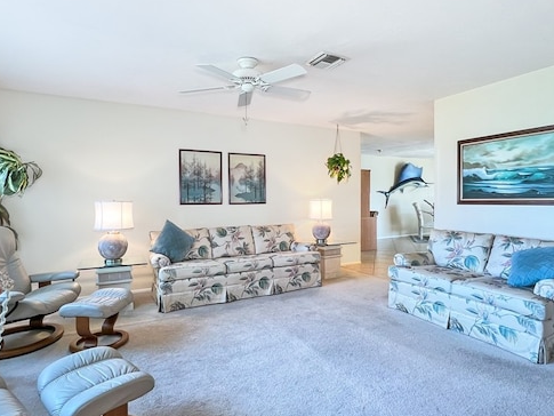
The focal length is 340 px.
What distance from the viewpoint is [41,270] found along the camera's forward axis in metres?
4.14

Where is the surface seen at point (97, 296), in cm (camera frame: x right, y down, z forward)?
(-165, 81, 316)

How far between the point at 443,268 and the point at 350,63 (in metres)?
2.46

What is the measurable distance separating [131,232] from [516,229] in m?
4.66

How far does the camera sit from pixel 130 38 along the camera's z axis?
2.62 metres

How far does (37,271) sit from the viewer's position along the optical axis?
414cm

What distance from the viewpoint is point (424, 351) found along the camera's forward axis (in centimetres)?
281

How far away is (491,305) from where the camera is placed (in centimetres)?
290

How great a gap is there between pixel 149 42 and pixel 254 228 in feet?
9.78

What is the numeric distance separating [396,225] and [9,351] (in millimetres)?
9755

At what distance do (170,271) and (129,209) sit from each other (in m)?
0.86

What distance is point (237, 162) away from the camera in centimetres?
522

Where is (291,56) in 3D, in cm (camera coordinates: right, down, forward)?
(13, -134, 291)

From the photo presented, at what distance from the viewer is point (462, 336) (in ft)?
10.1

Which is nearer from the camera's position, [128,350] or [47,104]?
[128,350]

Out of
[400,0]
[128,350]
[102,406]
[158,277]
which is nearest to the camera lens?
[102,406]

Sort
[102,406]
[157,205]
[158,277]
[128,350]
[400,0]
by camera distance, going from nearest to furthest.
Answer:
[102,406], [400,0], [128,350], [158,277], [157,205]

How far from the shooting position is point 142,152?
4593mm

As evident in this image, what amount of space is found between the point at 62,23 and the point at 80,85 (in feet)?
4.89

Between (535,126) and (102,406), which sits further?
(535,126)

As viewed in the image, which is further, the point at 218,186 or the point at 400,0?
the point at 218,186

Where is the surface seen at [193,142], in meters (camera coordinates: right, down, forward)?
(-1.22, -0.97, 4.91)

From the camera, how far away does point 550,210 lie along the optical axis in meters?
3.30
